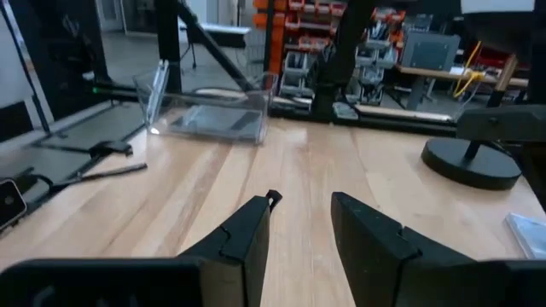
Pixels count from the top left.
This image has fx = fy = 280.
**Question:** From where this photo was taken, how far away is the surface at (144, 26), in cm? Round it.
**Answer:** It's about 495 centimeters away.

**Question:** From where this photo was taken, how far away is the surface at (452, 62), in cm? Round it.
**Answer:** It's about 192 centimeters away.

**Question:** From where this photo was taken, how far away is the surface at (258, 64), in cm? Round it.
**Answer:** It's about 257 centimeters away.

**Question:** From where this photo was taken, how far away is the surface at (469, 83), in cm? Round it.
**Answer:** It's about 188 centimeters away.

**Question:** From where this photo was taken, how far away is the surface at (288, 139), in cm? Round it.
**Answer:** It's about 56 centimeters away.

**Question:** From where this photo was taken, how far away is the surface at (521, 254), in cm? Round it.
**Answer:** It's about 32 centimeters away.

